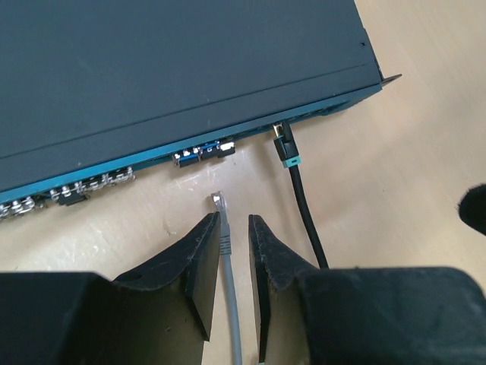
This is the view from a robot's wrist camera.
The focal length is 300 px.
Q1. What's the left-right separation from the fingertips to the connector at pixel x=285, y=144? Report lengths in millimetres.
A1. Right by 34 mm.

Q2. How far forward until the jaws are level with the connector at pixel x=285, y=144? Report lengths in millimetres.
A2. 66 mm.

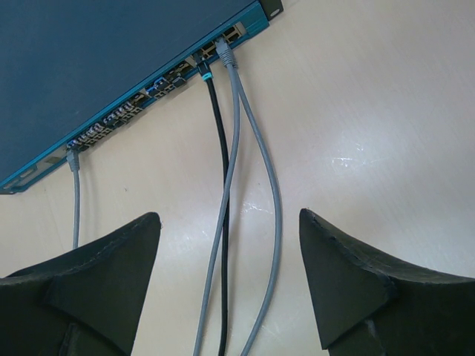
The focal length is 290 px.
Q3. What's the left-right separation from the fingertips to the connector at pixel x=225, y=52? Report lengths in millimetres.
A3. Left by 8 mm.

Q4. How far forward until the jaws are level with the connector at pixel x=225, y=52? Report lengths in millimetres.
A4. 227 mm.

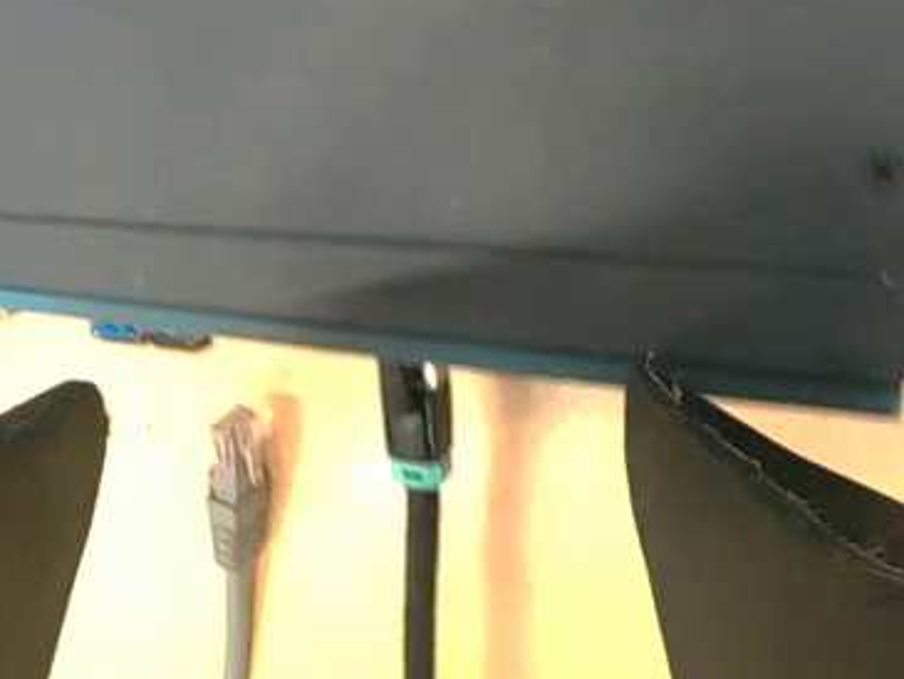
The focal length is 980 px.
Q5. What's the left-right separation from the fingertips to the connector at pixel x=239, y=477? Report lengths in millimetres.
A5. Left by 31 mm.

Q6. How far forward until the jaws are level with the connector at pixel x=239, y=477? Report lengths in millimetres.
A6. 29 mm.

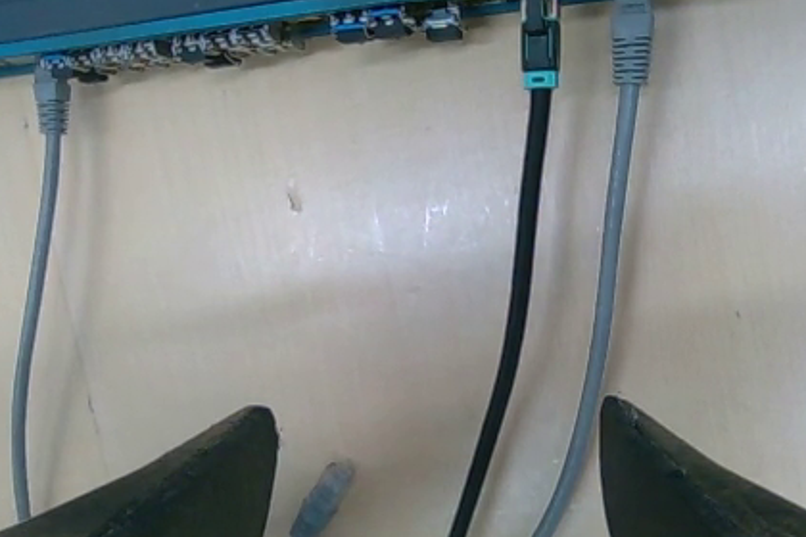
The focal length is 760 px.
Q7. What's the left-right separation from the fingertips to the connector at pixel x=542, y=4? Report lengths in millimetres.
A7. Right by 31 mm.

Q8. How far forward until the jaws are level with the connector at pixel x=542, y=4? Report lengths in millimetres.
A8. 148 mm.

